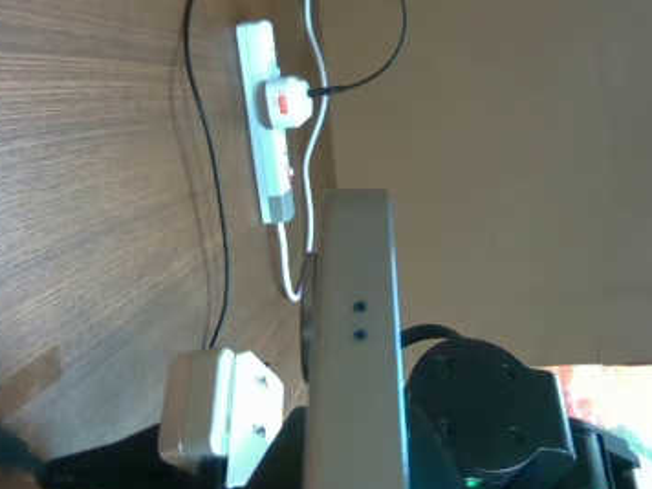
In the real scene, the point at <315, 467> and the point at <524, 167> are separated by 95 centimetres, point to point.
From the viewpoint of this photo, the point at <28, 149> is 29 centimetres away.
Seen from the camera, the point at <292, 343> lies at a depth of 70 centimetres.
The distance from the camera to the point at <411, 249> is 101 centimetres.
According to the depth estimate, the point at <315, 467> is 7 centimetres from the camera.
